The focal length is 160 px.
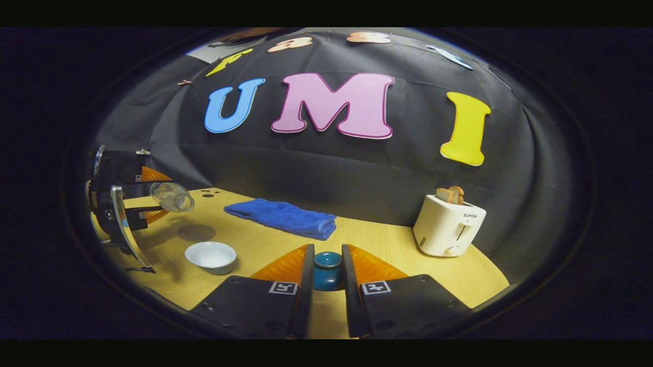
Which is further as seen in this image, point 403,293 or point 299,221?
point 299,221

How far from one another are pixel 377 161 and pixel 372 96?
0.242 m

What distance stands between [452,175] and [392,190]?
0.800 feet

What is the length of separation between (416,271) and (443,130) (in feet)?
1.557

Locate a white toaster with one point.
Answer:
(449, 224)

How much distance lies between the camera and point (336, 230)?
417 millimetres

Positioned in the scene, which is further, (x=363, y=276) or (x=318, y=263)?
(x=318, y=263)

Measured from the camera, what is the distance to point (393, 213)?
482 mm

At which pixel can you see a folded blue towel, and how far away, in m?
(283,216), 0.443 m

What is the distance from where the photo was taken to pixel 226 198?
0.536m

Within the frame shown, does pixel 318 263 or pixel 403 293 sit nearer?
pixel 403 293

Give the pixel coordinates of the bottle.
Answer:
[173, 196]

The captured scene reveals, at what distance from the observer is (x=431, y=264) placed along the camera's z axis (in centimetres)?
25.3

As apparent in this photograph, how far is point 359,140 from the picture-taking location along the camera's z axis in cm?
41.8

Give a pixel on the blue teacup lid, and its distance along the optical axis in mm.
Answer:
(328, 270), 112 mm

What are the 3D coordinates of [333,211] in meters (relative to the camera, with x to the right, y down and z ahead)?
(0.022, 0.060, 0.528)

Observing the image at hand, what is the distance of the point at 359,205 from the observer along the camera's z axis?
0.499 meters

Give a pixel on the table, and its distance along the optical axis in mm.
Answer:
(387, 244), 359 mm

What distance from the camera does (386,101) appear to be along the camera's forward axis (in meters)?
0.348

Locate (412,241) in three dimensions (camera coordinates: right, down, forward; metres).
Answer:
(0.249, 0.151, 0.379)

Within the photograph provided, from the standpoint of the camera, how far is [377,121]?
1.251 feet

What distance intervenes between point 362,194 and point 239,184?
50.3 centimetres

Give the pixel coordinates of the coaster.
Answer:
(196, 232)
